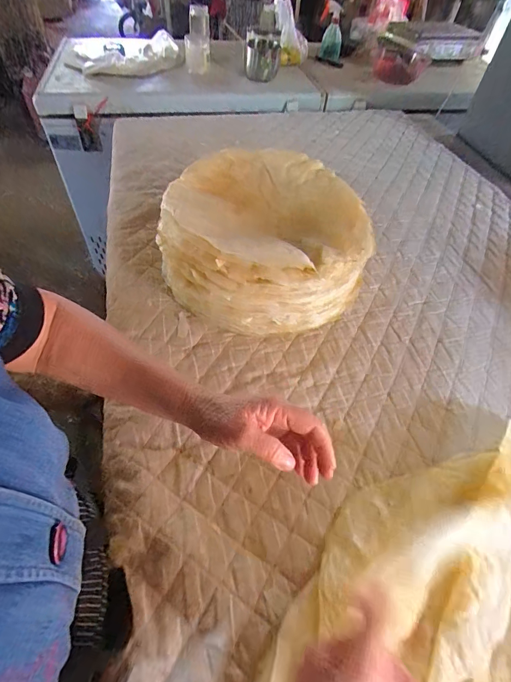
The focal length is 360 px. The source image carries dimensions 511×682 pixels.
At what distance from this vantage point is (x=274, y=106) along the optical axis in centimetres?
103.7

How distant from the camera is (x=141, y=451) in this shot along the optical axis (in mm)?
474

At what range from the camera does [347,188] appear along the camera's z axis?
2.113 feet

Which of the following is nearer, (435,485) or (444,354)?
(435,485)

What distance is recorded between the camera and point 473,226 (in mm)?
857

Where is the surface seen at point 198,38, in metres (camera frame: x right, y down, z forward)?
(-0.180, -0.953, 1.131)

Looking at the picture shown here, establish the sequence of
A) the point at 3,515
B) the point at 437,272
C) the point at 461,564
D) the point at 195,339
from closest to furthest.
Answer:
the point at 3,515 < the point at 461,564 < the point at 195,339 < the point at 437,272

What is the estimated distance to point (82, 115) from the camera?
3.610 feet

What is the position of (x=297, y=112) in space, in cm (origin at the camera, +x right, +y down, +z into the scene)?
(13.3, -71.7, 112.8)

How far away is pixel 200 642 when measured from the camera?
36.6cm

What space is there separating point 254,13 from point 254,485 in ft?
5.702

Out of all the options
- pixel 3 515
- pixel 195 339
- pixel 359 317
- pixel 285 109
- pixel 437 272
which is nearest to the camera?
pixel 3 515

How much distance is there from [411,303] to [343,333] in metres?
0.173

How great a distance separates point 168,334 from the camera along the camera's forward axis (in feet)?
1.953

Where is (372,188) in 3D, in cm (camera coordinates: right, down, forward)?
(33.3, -43.4, 102.0)

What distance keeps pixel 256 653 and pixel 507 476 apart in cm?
39.0

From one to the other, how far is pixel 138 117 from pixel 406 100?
0.887m

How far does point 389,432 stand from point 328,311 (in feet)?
0.730

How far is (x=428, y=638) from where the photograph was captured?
1.211 ft

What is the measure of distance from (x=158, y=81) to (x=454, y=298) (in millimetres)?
1057

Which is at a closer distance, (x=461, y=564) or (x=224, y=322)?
(x=461, y=564)

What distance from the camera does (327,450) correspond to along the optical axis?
317 mm

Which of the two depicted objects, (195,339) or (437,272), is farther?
(437,272)
